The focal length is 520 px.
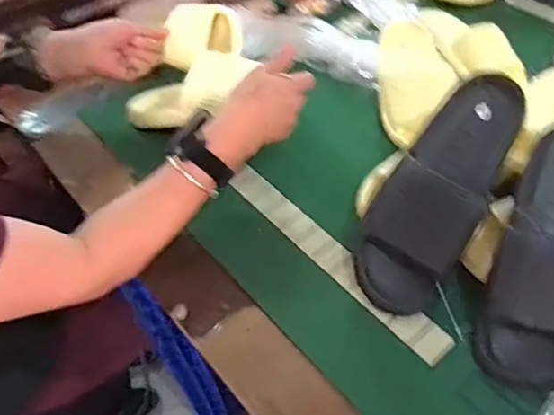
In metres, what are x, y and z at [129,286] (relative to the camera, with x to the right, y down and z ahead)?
(-0.191, 0.107, 0.715)

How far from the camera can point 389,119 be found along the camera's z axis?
0.712m

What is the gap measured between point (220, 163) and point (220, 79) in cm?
19.3

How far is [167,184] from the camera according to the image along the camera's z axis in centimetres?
57.8

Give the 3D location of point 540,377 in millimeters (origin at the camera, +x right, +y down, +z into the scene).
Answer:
(246, 159, 448)

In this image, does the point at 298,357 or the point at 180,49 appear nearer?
the point at 298,357

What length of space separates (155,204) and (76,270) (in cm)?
10.1

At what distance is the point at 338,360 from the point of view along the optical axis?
1.758 feet

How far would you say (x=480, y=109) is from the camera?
0.560m

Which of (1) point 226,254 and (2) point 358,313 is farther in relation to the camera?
(1) point 226,254

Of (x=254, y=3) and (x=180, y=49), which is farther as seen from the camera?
(x=254, y=3)

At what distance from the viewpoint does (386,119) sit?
717 millimetres

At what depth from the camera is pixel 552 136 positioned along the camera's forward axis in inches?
20.79

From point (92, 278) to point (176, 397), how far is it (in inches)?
25.80

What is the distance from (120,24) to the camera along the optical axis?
736mm

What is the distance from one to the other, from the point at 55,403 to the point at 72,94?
0.450 metres

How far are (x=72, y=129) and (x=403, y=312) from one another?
553mm

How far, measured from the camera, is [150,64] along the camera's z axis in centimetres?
74.5

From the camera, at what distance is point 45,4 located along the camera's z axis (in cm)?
88.3

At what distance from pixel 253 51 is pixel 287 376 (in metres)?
0.581

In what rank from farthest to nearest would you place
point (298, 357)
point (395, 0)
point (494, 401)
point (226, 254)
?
point (395, 0) → point (226, 254) → point (298, 357) → point (494, 401)

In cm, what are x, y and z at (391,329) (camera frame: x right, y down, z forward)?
(12.2, 12.9, 52.9)

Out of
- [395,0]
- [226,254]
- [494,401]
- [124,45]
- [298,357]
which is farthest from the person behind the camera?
[395,0]
